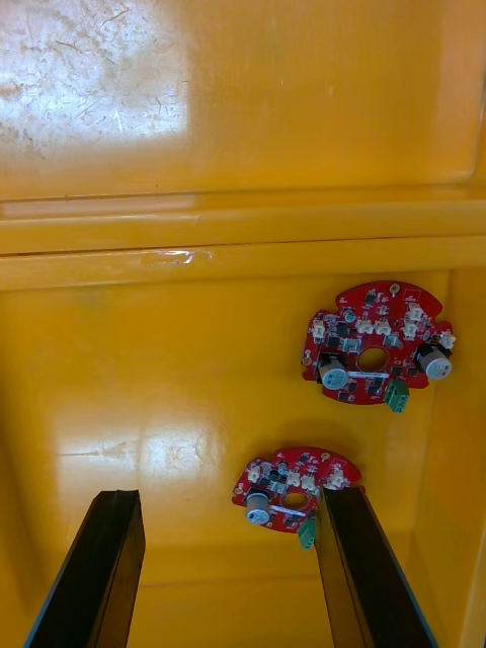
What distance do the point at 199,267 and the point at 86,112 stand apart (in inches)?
4.50

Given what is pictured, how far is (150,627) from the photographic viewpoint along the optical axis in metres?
0.315

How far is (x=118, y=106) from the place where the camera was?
0.211m

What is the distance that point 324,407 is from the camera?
0.899 feet

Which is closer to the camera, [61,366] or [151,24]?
[151,24]

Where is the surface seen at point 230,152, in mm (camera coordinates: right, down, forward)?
(-2, -90, 220)

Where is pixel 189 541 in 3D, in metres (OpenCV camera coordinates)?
(-0.034, 0.179, 0.311)

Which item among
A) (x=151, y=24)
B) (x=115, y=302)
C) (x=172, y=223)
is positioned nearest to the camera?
(x=172, y=223)

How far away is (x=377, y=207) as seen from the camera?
0.554 feet

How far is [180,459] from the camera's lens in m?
0.285

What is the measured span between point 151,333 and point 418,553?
0.273 metres

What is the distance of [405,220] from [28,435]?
272mm

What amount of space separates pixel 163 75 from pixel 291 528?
1.039 feet

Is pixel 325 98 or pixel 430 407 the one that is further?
pixel 430 407

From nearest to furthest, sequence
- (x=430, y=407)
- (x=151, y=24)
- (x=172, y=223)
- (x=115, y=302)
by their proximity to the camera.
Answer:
(x=172, y=223) → (x=151, y=24) → (x=115, y=302) → (x=430, y=407)

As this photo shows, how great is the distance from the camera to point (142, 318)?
24.9cm

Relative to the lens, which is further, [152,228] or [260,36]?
[260,36]

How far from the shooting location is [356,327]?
0.241 meters

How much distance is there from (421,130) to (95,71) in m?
0.178

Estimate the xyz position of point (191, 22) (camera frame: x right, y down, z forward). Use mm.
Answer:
(-21, -148, 199)

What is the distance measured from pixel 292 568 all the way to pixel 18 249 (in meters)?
0.317

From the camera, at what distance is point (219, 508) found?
301 millimetres

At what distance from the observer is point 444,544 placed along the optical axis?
273mm
